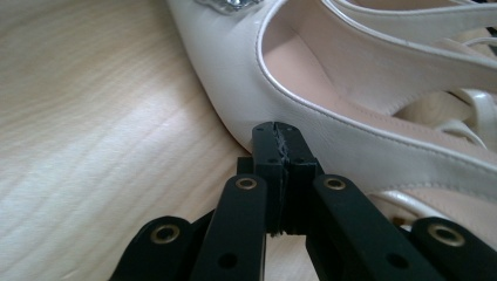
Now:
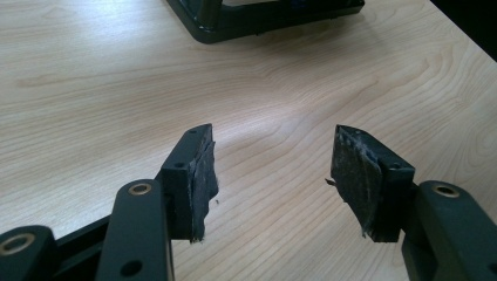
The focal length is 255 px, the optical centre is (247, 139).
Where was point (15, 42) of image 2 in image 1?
out of view
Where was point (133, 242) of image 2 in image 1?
on the gripper
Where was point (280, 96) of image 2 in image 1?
[34, 92]
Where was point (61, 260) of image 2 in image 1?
on the gripper
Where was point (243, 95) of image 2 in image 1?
out of view
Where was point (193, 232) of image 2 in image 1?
on the gripper
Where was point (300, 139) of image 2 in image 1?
[82, 198]
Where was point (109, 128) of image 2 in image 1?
out of view
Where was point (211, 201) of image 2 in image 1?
out of view
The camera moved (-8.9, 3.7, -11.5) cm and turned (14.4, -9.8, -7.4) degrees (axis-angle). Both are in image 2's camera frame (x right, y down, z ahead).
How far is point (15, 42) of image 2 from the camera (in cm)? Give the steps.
Same point in image 1: out of view, so can't triangulate
Depth by eye ≈ 16.3 cm
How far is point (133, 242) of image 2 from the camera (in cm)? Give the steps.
Same point in image 1: it moves with the camera, so can't triangulate
Depth by eye ≈ 5.3 cm
